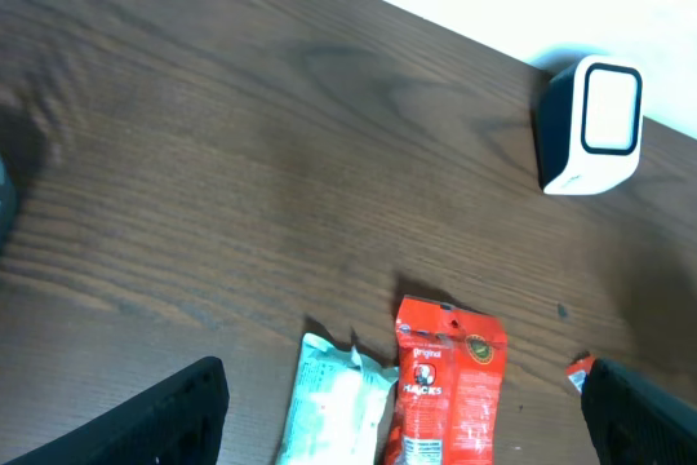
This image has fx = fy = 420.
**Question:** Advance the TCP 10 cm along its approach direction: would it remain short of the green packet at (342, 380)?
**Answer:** yes

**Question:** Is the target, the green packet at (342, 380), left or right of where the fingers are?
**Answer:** left

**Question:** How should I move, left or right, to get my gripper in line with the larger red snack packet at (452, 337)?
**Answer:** right

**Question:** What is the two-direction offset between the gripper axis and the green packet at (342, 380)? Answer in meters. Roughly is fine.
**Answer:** 0.04 m to the left / 0.17 m down

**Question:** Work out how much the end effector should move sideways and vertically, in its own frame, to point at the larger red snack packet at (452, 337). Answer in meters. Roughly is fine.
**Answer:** 0.04 m to the right / 0.16 m down

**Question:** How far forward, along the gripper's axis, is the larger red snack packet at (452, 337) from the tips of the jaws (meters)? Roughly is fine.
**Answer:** roughly 0.21 m

